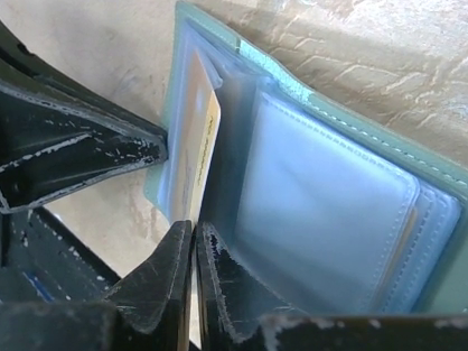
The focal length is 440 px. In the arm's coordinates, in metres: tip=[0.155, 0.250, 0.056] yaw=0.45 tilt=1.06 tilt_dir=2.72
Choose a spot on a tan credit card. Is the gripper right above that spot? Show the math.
Tan credit card: pixel (202, 117)
Where the gripper would land: (254, 218)
Gap right in the image: about -0.018 m
Gap up in the image: about 0.038 m
Image right, in the arm's axes = (cos(yaw), sin(yaw)) = (cos(0.45), sin(0.45)) = (0.900, 0.435)
Image up, in the arm's axes = (-sin(yaw), cos(yaw)) = (-0.435, 0.900)
Move = gap right * image right + gap up * image up = -0.018 * (0.900, 0.435) + 0.038 * (-0.435, 0.900) = (-0.033, 0.026) m
Goal = tip + move = (0.155, 0.250) + (-0.033, 0.026) = (0.122, 0.276) m
Length of the move = sqrt((-0.033)^2 + 0.026^2) = 0.042 m
Lined up (within 0.02 m)? 0.042 >= 0.02, so no
